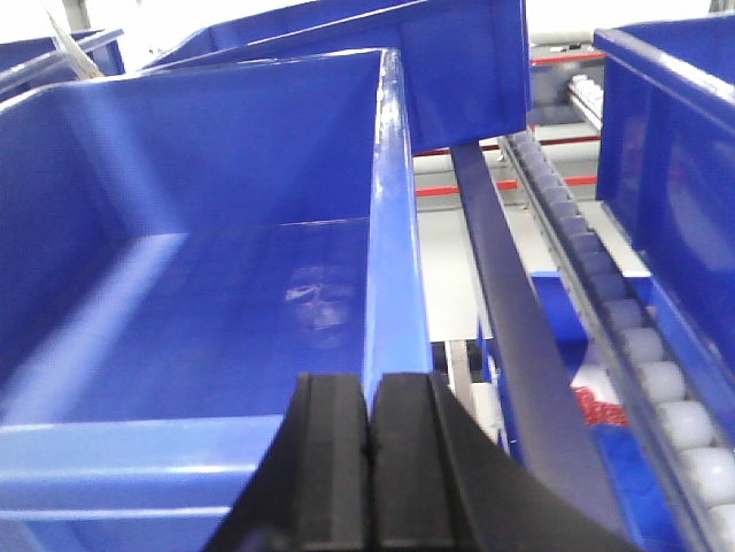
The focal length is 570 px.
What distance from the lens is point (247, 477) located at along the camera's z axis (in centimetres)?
14.3

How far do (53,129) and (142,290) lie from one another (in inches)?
6.97

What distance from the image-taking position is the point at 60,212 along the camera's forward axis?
53.8cm

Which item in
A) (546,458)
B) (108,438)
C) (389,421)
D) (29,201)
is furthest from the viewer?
(29,201)

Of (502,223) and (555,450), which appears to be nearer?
(555,450)

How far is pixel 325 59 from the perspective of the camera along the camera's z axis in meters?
0.518

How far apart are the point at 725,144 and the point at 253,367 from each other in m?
0.341

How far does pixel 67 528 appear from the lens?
0.587ft

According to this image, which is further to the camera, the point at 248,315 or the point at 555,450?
the point at 248,315

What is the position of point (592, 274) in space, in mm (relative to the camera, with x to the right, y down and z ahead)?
(192, 14, 488)

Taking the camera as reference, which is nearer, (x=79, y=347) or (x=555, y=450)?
(x=555, y=450)

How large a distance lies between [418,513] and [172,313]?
44.8cm

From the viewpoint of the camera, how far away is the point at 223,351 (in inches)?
17.19

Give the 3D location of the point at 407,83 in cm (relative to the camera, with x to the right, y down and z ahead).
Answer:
(4.5, -19.3, 63.2)

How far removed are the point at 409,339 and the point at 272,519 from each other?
0.108 metres

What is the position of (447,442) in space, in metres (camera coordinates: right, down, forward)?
(0.013, 0.029, 0.090)

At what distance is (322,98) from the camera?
540 millimetres

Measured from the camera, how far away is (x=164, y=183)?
0.588 m

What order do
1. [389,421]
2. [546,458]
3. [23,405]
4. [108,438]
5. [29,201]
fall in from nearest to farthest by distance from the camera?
[389,421], [108,438], [546,458], [23,405], [29,201]

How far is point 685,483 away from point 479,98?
472 millimetres

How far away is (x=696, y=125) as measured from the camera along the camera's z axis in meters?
0.377

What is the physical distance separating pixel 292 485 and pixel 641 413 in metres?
0.361

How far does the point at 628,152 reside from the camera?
1.645 ft
